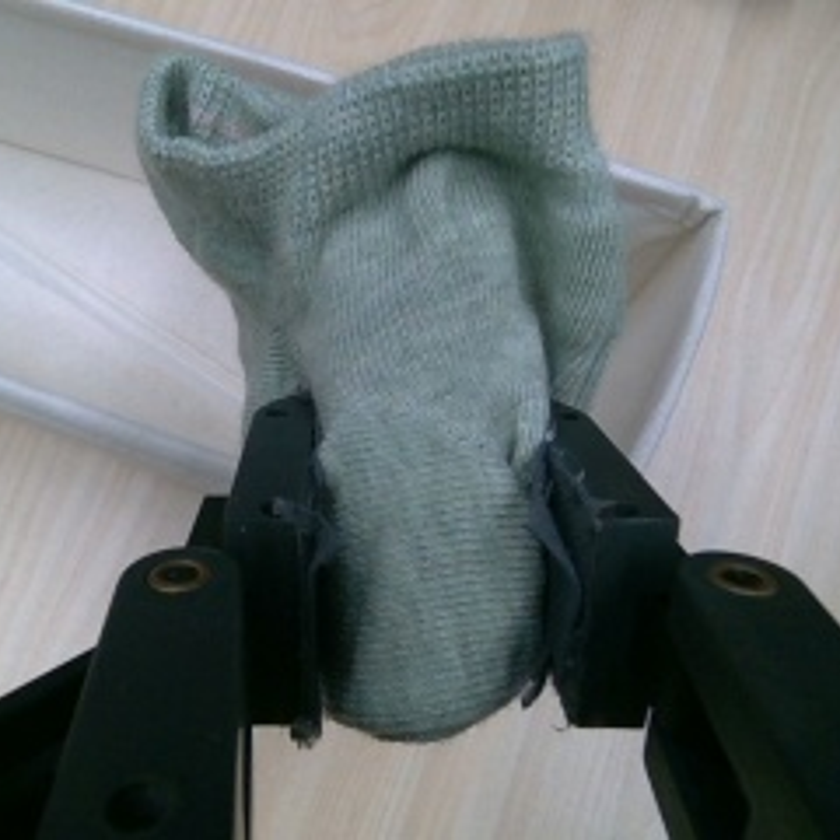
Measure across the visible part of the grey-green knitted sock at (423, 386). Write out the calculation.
Physical span: about 7.6 cm
Opposite edges: (356, 73), (493, 710)
Span in pixels = sqrt((493 - 356)^2 + (710 - 73)^2) = 652 px
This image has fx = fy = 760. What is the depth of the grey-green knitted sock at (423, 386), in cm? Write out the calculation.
Distance = focal length * physical span / span in pixels = 760 * 7.6 / 652 = 8.9 cm
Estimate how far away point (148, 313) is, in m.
0.29
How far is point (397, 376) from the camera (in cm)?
9.4
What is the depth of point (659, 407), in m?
0.16
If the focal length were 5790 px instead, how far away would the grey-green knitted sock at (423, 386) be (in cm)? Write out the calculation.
Distance = focal length * physical span / span in pixels = 5790 * 7.6 / 652 = 67.5 cm
